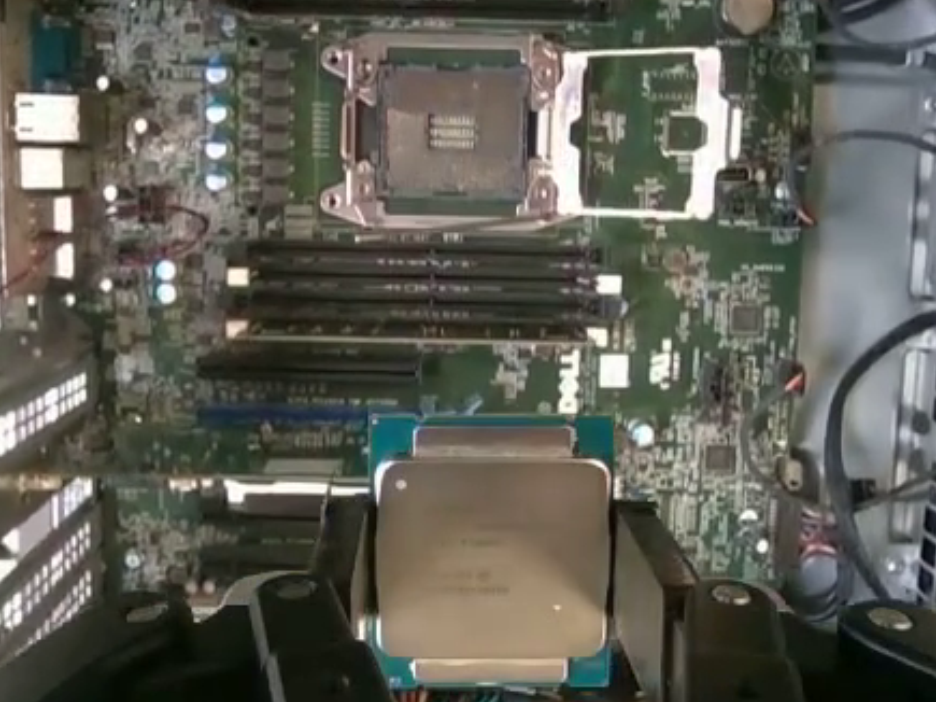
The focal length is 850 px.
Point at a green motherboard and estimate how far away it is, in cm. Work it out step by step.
Location: (278, 39)
Opposite edges: (89, 237), (799, 237)
Apparent span = 799 − 89 = 710 px
Actual span ≈ 28.7 cm
Distance from the camera = focal length × actual span ÷ apparent span = 850 × 28.7 ÷ 710 = 34.4 cm
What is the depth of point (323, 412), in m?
0.34
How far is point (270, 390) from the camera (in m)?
0.35
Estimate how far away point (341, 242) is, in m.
0.34
